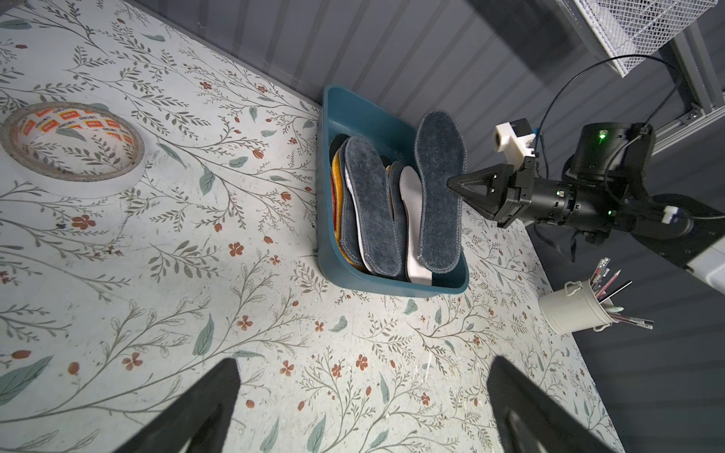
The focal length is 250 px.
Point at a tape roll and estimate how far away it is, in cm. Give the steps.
Position in the image: (74, 148)
Edge pixels: (67, 196), (79, 103)
Apparent size = √((79 − 67)² + (196 − 103)²) = 94 px
Real size ≈ 9.2 cm
Depth = focal length × real size ÷ apparent size = 250 × 9.2 ÷ 94 = 24.5 cm
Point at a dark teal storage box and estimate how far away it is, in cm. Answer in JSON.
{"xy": [351, 115], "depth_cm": 50.2}
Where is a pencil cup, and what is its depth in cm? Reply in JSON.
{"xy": [572, 312], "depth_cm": 56.7}
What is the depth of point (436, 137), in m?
0.390
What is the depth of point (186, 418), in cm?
6.8
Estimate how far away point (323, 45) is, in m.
0.470
